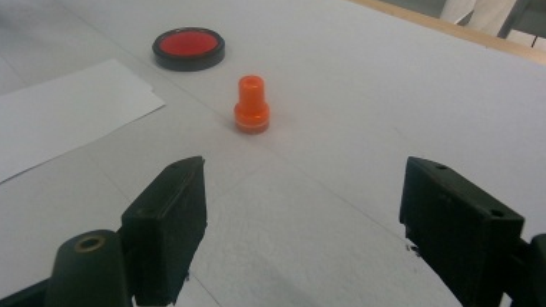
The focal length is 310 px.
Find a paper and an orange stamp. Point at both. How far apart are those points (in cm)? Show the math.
Paper: pixel (50, 118), depth: about 23.6 cm
Orange stamp: pixel (251, 105), depth: about 21.7 cm
Difference in the image plane: about 15.5 cm
Depth difference = 23.6 - 21.7 = 1.9 cm
Straight-line distance = sqrt(difference in the image plane^2 + depth difference^2) = sqrt(15.5^2 + 1.9^2) = 15.6 cm
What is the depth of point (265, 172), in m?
0.205
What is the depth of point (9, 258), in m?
0.157
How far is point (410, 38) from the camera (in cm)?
36.0
